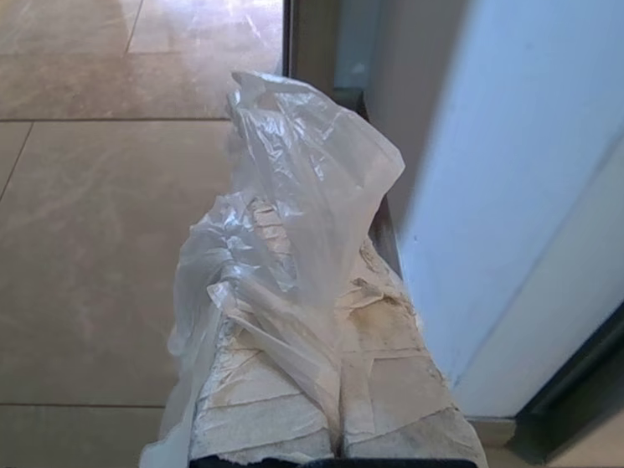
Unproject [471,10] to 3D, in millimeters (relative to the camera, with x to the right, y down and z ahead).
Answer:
(155, -222, 553)

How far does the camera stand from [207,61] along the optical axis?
4.107 feet

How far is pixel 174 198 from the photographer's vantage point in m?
0.970

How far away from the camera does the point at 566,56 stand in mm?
392

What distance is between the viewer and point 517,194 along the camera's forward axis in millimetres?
467

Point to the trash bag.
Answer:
[296, 181]

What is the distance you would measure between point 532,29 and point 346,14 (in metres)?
0.586

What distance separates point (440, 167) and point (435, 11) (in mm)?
188

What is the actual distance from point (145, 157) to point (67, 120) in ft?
0.707

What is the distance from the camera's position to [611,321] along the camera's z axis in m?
0.508

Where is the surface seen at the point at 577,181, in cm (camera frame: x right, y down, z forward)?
(17.6, -3.6, 38.2)

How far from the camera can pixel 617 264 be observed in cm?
44.7

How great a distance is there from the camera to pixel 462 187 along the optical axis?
585 mm

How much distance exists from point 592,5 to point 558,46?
0.042 m

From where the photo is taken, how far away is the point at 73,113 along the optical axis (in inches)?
43.62

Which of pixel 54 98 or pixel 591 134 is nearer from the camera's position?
pixel 591 134

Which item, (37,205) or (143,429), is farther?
(37,205)

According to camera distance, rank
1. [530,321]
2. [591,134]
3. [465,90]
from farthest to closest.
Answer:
[465,90]
[530,321]
[591,134]
